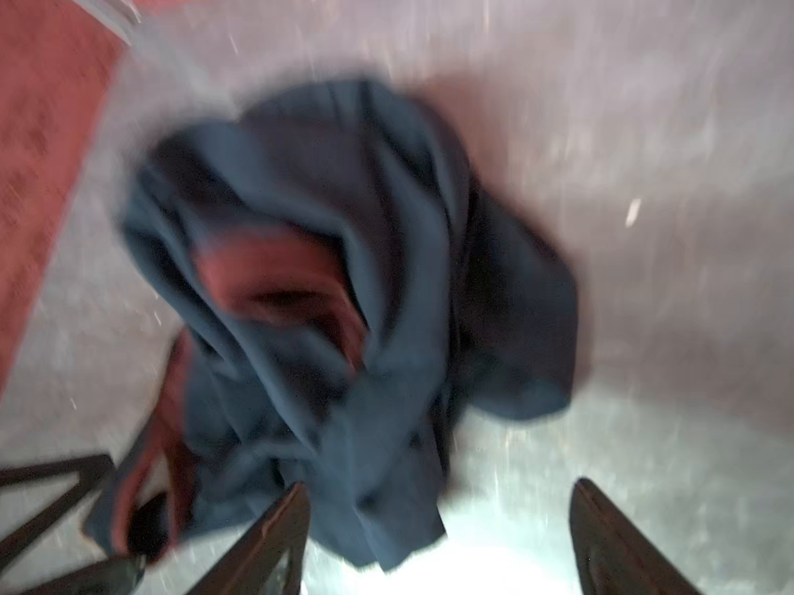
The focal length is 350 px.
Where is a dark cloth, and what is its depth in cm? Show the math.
Location: (374, 303)
Edges: (174, 308), (574, 357)
Span in the image = √((574 - 174)² + (357 - 308)²) = 403 px
Actual span ≈ 19.6 cm
Distance from the camera = focal length · actual span / span in the image = 350 · 19.6 / 403 = 17.0 cm
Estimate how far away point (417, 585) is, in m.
0.205
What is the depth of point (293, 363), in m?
0.159
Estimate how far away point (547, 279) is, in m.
0.202
